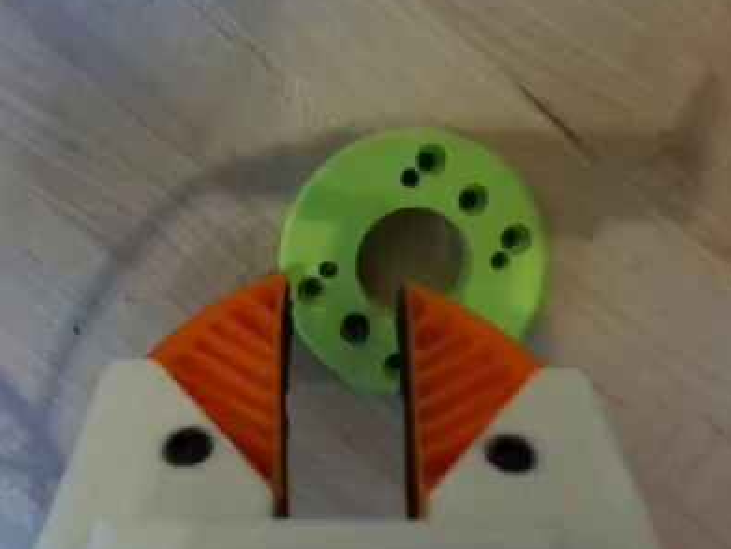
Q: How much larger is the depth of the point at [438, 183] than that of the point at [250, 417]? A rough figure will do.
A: The gap is 7 cm.
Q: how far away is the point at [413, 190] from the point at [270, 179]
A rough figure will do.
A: Looks like 5 cm.
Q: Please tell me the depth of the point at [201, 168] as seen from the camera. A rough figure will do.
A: 23 cm.
